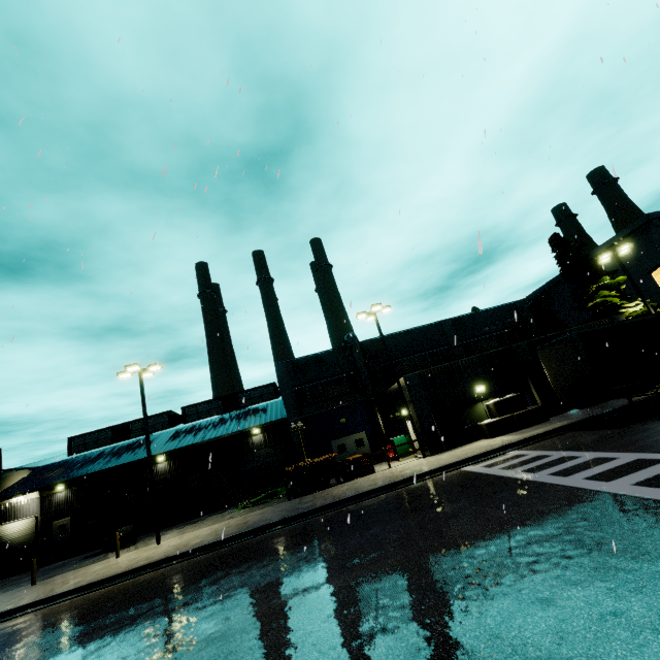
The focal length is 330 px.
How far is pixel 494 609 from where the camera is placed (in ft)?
15.3

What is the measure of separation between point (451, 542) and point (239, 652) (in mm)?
4623

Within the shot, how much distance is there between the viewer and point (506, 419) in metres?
19.6

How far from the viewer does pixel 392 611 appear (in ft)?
17.7

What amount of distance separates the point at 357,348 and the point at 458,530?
2121cm

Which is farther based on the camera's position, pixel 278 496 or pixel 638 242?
pixel 638 242

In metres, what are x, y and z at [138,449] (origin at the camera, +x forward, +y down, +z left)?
(29.94, 10.81, 17.35)

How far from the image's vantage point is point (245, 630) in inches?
244

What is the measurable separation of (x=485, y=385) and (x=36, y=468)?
4042 centimetres

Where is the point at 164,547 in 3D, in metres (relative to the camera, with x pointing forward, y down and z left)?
(16.30, 10.72, 8.17)

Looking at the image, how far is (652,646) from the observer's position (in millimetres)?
3369

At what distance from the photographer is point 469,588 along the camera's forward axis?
17.6 feet

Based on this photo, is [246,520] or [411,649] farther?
[246,520]

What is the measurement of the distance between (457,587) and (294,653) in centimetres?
279

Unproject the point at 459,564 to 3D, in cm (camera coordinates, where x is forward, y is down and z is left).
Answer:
(625, 444, -245)

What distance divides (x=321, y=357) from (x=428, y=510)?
2014 centimetres

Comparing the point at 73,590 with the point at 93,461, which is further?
the point at 93,461

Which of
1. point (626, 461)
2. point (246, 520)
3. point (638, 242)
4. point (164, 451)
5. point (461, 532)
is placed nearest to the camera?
point (461, 532)

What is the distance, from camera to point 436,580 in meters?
5.94

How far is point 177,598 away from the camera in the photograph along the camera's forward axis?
29.8 feet

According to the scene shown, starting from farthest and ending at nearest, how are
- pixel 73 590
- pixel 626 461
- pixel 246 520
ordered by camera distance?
pixel 246 520, pixel 73 590, pixel 626 461

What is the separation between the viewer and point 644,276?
129 ft

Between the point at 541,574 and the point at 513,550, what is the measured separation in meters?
1.09
